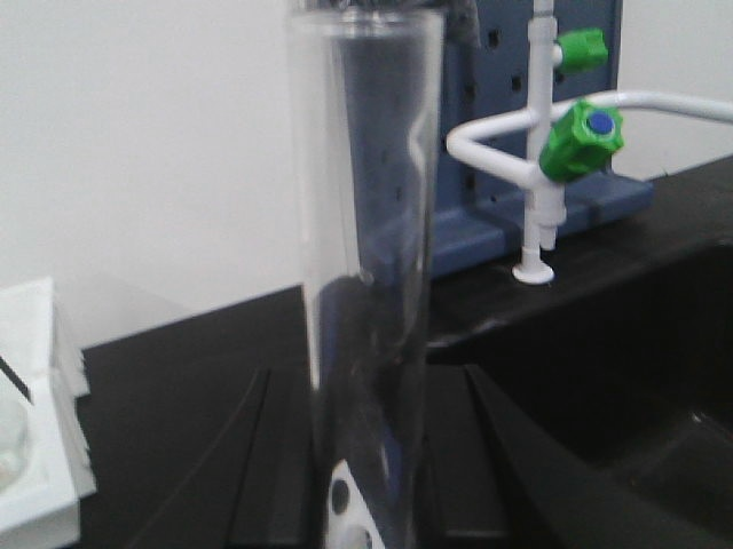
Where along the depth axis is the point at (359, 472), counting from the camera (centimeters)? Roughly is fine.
About 9 centimeters from the camera.

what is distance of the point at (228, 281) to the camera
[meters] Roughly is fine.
Its depth is about 0.65 meters.

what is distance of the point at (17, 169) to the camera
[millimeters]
Roughly 527 millimeters from the viewpoint.

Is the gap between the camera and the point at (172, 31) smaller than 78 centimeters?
Yes.

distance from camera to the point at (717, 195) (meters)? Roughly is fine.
Depth: 0.79 meters.

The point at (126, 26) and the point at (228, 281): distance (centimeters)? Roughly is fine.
~28 centimeters

